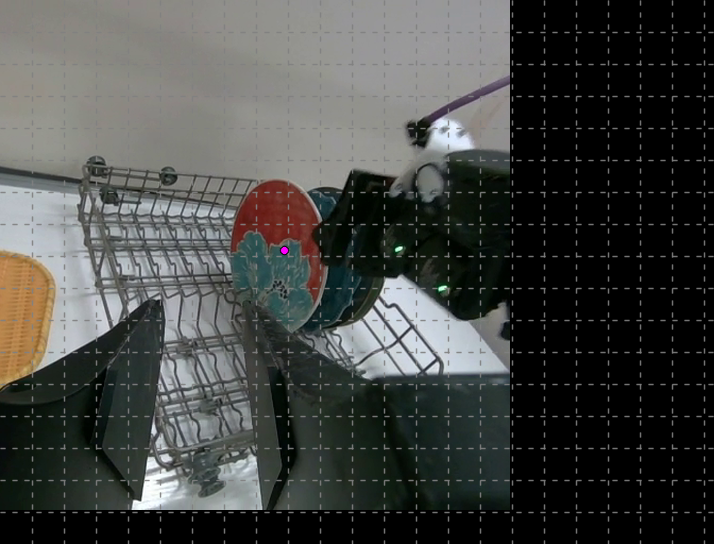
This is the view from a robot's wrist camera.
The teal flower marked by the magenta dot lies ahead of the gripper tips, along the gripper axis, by 276 millimeters.
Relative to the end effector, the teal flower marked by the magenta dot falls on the right.
